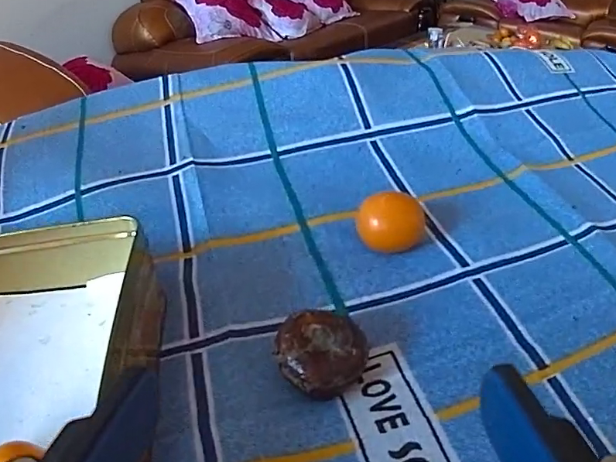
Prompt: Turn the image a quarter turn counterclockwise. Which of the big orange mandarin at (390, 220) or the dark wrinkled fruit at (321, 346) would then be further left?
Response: the big orange mandarin

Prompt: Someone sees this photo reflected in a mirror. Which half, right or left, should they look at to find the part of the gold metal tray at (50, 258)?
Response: right

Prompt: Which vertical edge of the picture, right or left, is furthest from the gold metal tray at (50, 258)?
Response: right

